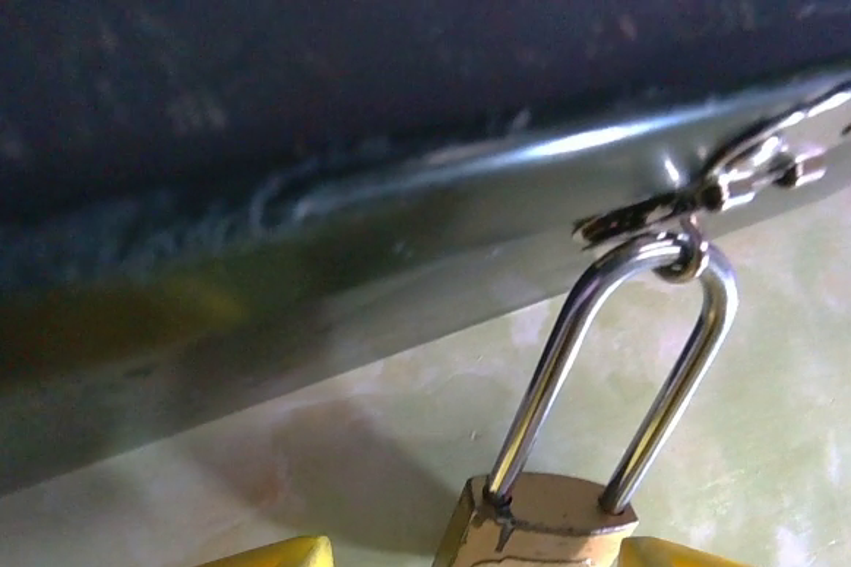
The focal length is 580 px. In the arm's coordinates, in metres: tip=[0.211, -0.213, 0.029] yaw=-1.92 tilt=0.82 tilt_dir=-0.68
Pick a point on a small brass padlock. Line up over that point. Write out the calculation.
Small brass padlock: pixel (534, 561)
Spot straight below the gripper: (474, 529)
Error right in the image ≈ 0.009 m
Error up in the image ≈ -0.005 m
Image right, in the arm's axes = (cos(yaw), sin(yaw)) = (cos(-1.92), sin(-1.92)) = (-0.342, -0.940)
Image up, in the arm's axes = (-sin(yaw), cos(yaw)) = (0.940, -0.342)
Move = error right * image right + error up * image up = 0.009 * (-0.342, -0.940) + (-0.005) * (0.940, -0.342) = (-0.008, -0.007) m
Target = tip + move = (0.211, -0.213) + (-0.008, -0.007) = (0.203, -0.220) m
Distance to move = sqrt((-0.008)^2 + (-0.007)^2) = 0.011 m
Lined up before moving (within 0.02 m)? 0.011 < 0.02, so yes
